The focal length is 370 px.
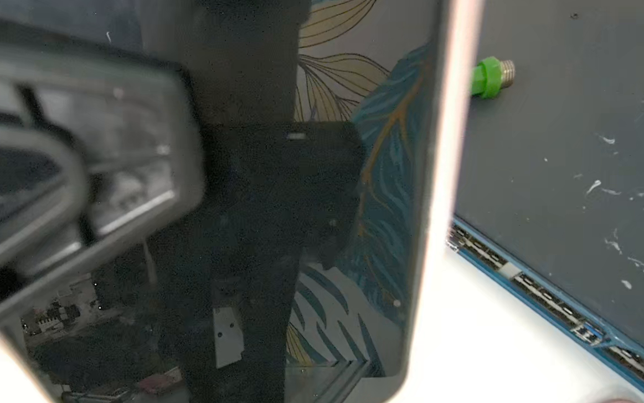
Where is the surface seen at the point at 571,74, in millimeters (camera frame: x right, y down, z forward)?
(186, -88, 351)

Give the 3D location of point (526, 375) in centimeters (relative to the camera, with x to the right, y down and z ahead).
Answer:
(14.8, 12.2, 30.7)

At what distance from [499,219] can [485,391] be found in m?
0.120

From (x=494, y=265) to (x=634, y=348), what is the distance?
87 millimetres

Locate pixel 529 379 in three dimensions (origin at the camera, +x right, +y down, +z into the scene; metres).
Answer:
(0.149, 0.125, 0.305)

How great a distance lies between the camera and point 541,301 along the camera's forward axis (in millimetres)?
311

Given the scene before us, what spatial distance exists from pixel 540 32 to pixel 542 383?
0.259 m

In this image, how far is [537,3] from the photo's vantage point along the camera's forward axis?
0.379 metres

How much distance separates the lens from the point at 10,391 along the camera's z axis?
1.004 ft

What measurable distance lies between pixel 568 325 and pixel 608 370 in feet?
0.131

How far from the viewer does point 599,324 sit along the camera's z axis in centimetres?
28.0

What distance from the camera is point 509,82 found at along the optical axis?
0.338m

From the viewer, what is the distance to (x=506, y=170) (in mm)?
323

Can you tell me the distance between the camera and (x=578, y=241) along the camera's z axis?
0.983 ft

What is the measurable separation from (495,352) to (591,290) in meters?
0.073

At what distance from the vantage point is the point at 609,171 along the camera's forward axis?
319 mm

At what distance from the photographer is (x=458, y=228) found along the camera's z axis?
0.321 metres
